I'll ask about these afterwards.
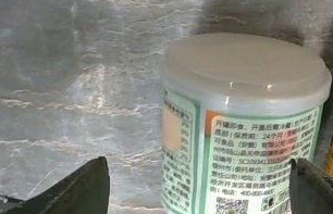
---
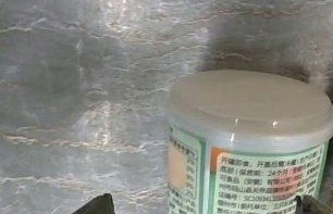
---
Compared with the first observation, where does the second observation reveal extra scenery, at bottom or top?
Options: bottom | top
top
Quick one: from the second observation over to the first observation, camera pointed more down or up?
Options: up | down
down
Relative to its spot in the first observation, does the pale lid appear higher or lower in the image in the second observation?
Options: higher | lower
lower
